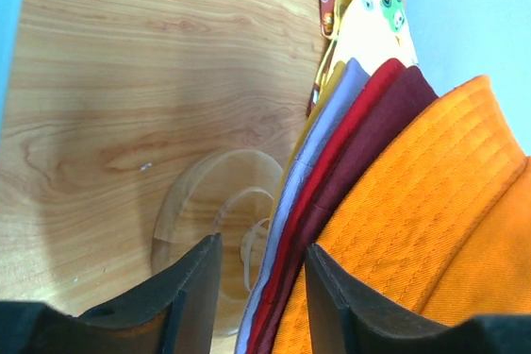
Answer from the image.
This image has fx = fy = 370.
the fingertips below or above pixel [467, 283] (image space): above
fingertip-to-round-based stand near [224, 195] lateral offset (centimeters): 3.1 to the left
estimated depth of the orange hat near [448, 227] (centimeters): 15.0
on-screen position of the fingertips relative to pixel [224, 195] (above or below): below
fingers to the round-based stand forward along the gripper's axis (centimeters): 9.7
